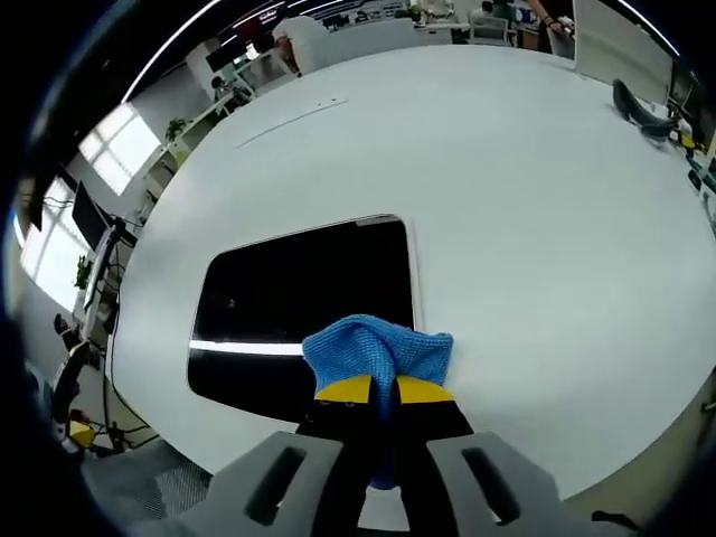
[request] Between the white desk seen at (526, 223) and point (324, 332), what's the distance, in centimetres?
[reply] 17
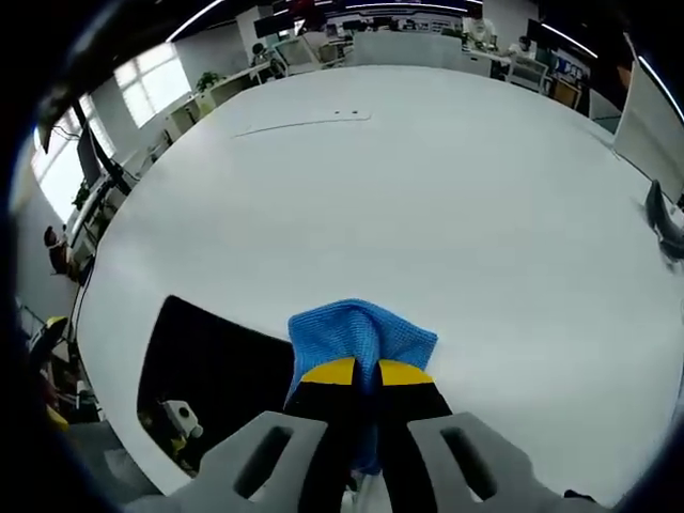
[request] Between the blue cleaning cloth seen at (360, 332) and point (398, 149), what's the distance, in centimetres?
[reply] 23
